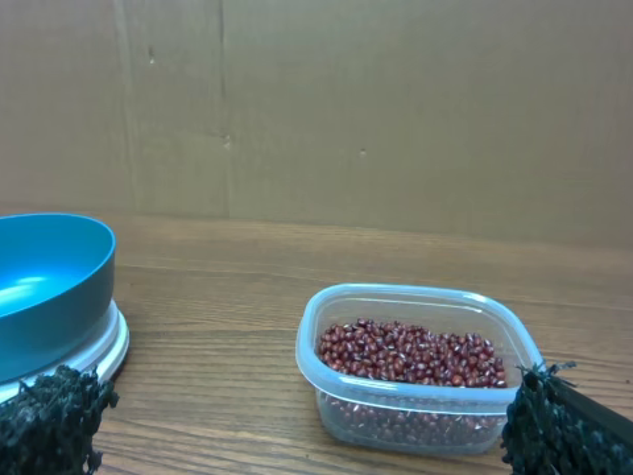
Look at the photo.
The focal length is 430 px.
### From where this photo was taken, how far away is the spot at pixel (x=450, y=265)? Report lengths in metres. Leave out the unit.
0.535

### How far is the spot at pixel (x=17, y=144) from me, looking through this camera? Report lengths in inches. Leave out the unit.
24.7

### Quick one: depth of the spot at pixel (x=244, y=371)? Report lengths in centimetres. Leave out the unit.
35.8

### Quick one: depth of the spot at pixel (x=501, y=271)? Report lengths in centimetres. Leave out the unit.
53.0

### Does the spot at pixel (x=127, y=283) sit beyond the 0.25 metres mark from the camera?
yep

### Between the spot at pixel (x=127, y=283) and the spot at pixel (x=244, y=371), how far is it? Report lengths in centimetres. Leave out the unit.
20.1

